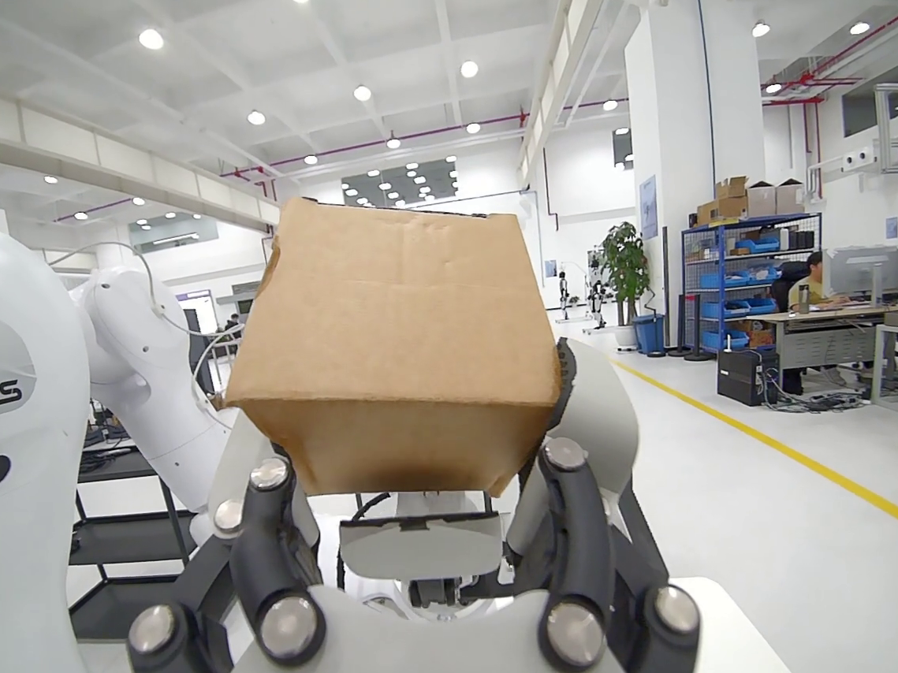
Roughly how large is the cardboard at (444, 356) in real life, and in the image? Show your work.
True span ~ 7.8 cm
Edge pixels: (242, 341), (559, 366)
Span in pixels = sqrt((559 - 242)**2 + (366 - 341)**2) = 318 px
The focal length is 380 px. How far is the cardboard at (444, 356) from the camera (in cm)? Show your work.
Distance from the camera = focal length * true span / span in pixels = 380 * 7.8 / 318 = 9.3 cm
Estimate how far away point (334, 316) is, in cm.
9.8
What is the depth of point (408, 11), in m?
4.101
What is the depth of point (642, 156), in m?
4.459
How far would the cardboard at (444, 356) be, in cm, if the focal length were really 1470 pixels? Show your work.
Distance from the camera = focal length * true span / span in pixels = 1470 * 7.8 / 318 = 36.1 cm
